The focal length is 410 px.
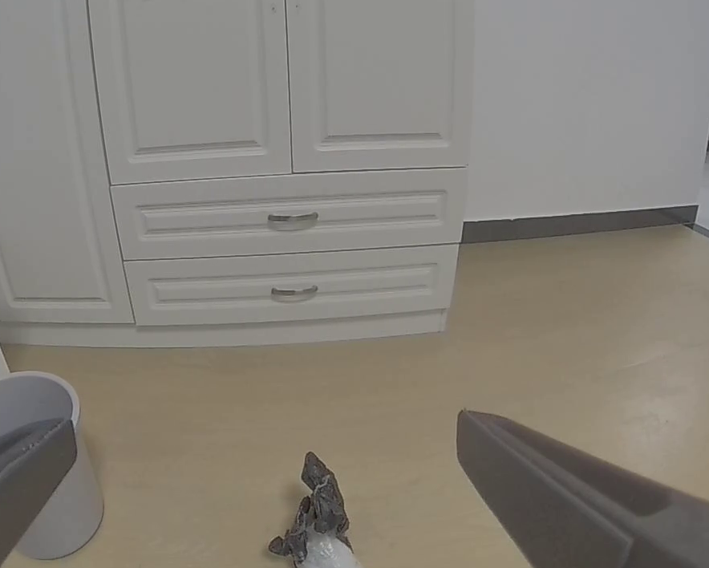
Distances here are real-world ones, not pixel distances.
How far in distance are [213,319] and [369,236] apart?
0.424m

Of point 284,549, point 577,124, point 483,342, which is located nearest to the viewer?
point 284,549

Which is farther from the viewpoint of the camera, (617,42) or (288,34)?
(617,42)

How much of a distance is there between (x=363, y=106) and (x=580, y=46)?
1201mm

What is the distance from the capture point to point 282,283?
96.7 centimetres

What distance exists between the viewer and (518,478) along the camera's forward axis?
0.083 m

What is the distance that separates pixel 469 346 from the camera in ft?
3.618

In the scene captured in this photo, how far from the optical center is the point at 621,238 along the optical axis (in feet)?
5.814

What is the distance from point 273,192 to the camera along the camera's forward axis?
858 mm

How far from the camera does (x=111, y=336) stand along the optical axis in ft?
3.140

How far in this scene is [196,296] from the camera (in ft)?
3.081

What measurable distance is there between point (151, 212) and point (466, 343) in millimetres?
844

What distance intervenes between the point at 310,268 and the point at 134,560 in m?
0.678

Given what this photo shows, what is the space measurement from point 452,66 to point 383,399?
722mm

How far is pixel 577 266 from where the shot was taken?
1.527m

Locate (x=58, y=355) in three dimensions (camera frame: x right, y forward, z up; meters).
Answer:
(-0.760, 0.917, -0.215)

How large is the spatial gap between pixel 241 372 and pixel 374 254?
417mm

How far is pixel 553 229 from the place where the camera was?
180.2 centimetres

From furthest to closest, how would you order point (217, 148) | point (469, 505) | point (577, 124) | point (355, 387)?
1. point (577, 124)
2. point (355, 387)
3. point (217, 148)
4. point (469, 505)

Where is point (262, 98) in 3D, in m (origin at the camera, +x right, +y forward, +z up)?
(-0.173, 0.759, 0.368)

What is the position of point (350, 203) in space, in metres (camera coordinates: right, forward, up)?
(-0.005, 0.907, 0.175)

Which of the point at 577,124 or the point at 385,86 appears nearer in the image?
the point at 385,86

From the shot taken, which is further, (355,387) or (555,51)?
(555,51)
